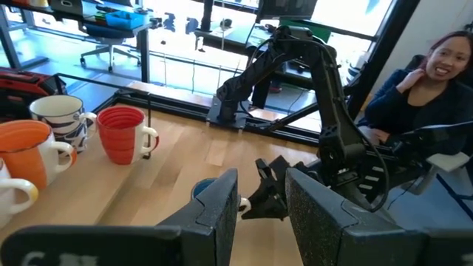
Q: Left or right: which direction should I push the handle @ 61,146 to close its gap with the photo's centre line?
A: Right
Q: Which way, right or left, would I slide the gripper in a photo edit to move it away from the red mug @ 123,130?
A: Right
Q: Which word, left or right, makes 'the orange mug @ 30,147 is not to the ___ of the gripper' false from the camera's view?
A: Left
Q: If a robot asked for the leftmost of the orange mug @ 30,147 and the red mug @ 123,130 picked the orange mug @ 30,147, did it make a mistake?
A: No
